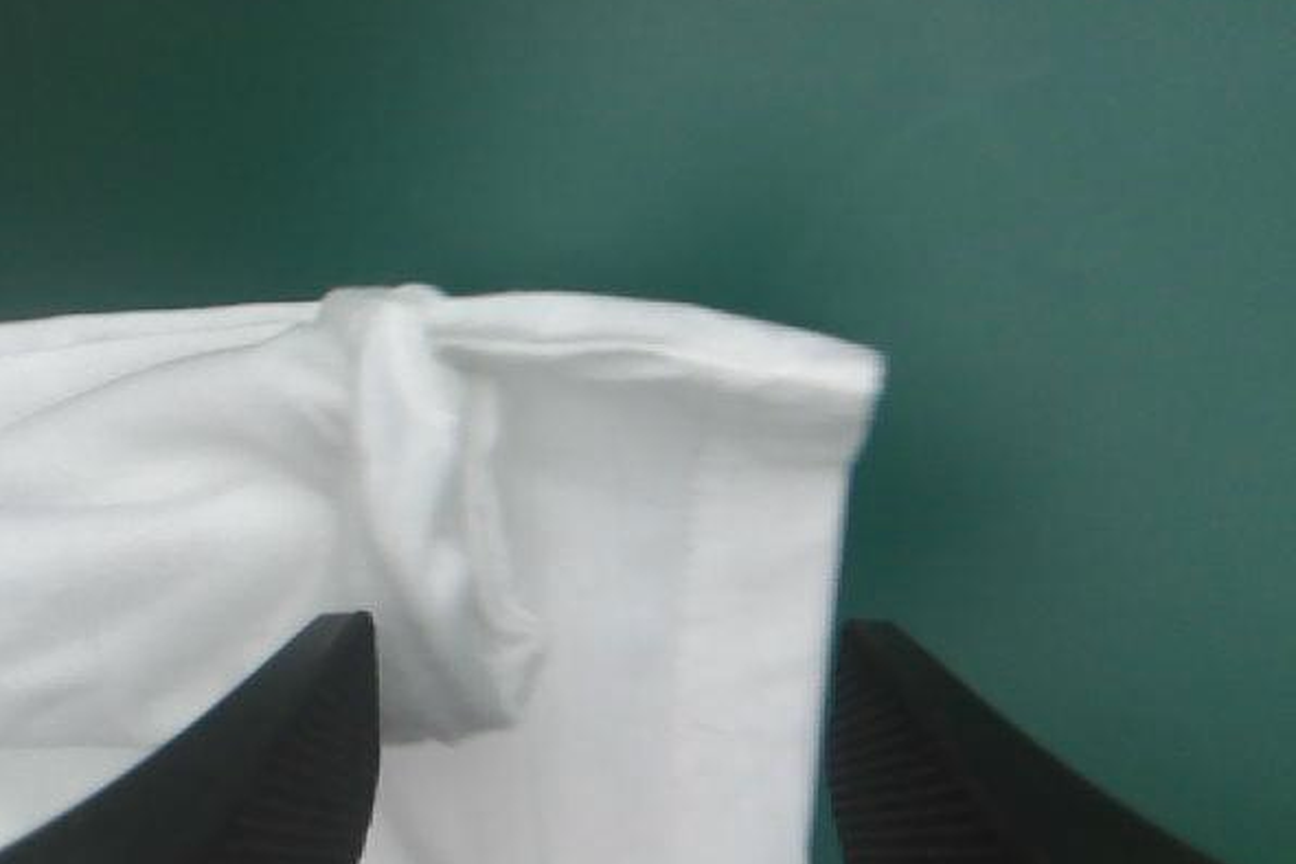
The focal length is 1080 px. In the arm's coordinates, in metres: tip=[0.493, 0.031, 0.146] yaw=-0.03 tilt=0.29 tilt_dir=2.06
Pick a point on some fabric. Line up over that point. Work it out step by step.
Fabric: at (573, 494)
Where the gripper would land: (649, 566)
Gap right in the picture: about -0.012 m
Gap up in the picture: about 0.012 m
Picture right, in the arm's axes = (cos(yaw), sin(yaw)) = (cos(-0.03), sin(-0.03)) = (1.000, -0.030)
Picture up, in the arm's axes = (-sin(yaw), cos(yaw)) = (0.030, 1.000)
Move = gap right * picture right + gap up * picture up = -0.012 * (1.000, -0.030) + 0.012 * (0.030, 1.000) = (-0.012, 0.012) m
New position = tip + move = (0.493, 0.031) + (-0.012, 0.012) = (0.481, 0.043) m
Distance to move = sqrt((-0.012)^2 + 0.012^2) = 0.017 m
Already lined up (within 0.02 m)? 0.017 < 0.02, so yes
